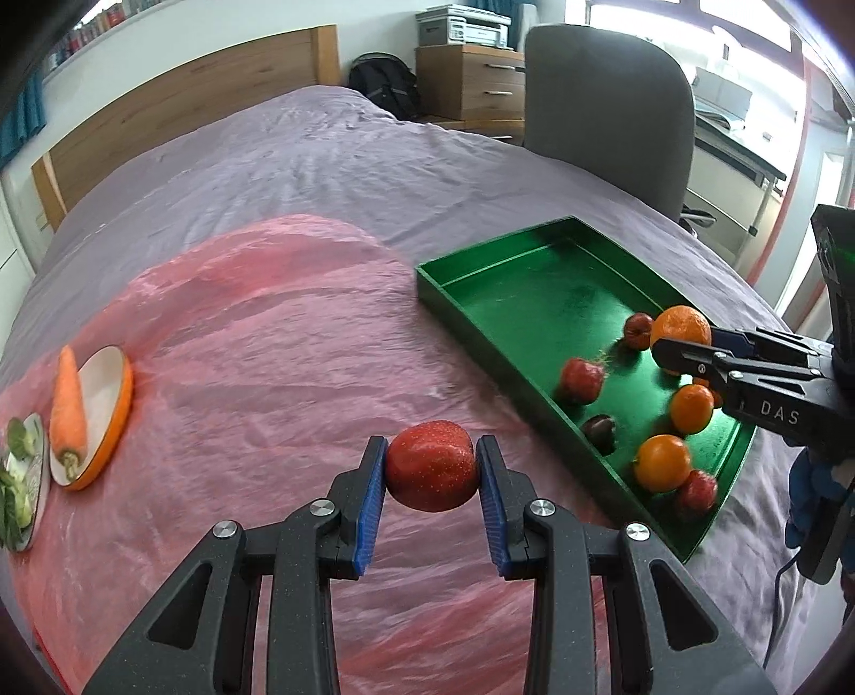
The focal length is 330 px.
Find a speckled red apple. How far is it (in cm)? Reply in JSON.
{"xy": [432, 465], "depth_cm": 9.9}
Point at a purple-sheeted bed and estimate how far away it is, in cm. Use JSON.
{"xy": [373, 160], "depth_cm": 55.6}
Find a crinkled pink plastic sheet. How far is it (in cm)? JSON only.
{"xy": [266, 348], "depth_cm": 23.9}
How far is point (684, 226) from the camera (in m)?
0.632
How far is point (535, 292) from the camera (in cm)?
29.5
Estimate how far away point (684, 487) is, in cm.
15.3
